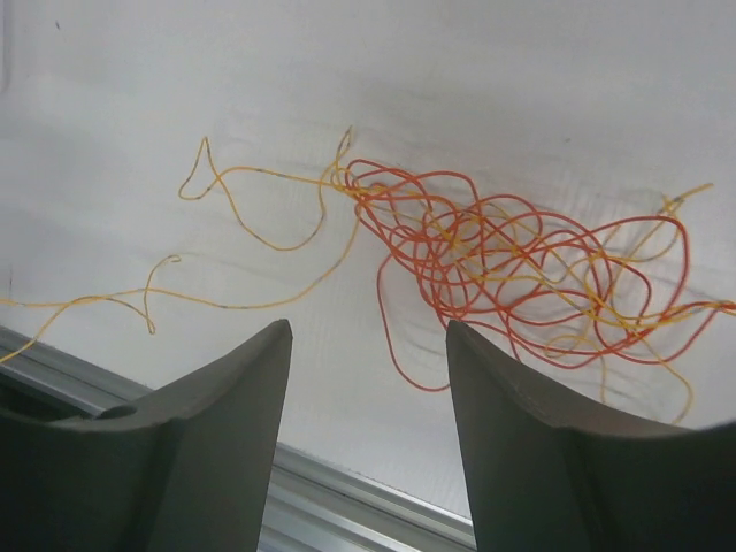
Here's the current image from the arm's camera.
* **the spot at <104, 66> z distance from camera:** 13.4 in.
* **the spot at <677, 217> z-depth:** 10.1 in.
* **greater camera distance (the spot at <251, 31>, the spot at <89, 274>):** The spot at <89, 274>.
